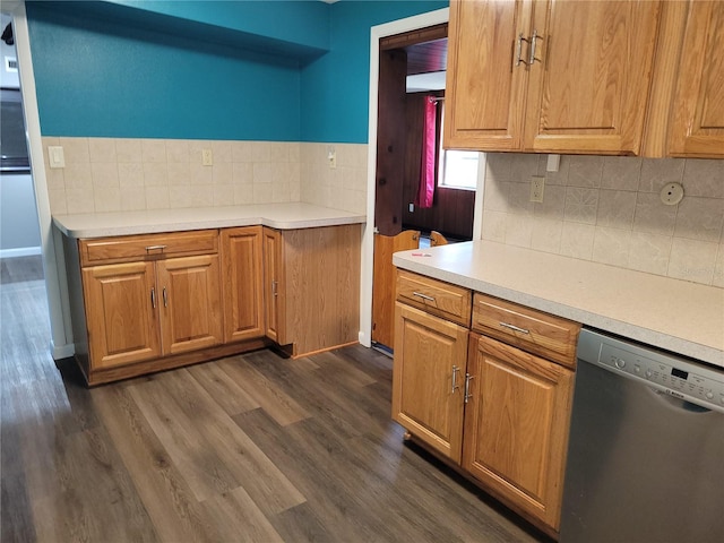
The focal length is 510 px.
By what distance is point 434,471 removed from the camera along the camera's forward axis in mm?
2145

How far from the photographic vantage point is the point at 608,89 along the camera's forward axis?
1646mm

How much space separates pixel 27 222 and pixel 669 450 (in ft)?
21.3

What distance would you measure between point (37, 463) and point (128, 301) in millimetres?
884

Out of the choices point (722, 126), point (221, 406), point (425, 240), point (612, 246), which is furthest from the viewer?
point (425, 240)

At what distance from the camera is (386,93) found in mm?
3074

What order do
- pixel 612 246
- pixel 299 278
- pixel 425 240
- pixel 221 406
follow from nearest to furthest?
1. pixel 612 246
2. pixel 221 406
3. pixel 299 278
4. pixel 425 240

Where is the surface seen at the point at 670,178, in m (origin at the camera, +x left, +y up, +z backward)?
(-1.07, 0.32, -1.79)

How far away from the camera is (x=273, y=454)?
7.32 feet

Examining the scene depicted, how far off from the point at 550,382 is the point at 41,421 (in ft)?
7.50

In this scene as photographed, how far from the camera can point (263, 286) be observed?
3.20 meters

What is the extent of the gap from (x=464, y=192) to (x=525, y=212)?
17.4ft

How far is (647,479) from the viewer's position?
4.53ft

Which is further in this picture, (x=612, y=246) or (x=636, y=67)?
(x=612, y=246)

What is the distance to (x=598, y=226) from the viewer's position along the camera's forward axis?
79.7 inches

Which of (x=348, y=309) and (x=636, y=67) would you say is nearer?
(x=636, y=67)

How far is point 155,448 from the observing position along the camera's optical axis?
2246mm

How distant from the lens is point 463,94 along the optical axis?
210 centimetres

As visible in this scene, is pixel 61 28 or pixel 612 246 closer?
pixel 612 246

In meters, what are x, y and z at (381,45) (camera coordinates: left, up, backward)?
(-0.12, 1.31, -3.00)

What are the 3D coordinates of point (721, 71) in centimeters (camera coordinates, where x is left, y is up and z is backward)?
(-97, 54, -139)

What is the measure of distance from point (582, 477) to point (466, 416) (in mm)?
477

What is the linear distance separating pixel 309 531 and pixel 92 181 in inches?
93.2
